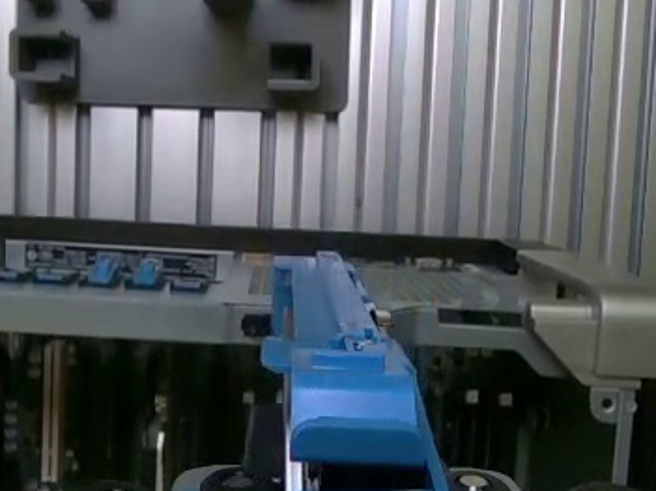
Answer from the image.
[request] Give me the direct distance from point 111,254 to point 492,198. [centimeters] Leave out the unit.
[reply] 24.1
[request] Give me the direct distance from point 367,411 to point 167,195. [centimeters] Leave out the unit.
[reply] 36.8
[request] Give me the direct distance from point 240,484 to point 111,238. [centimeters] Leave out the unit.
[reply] 35.8
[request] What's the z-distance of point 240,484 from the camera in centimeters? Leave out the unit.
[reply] 11.6
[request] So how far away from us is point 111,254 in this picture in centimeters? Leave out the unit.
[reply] 44.8
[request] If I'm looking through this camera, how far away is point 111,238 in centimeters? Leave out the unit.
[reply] 45.0
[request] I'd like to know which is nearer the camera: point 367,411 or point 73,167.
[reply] point 367,411
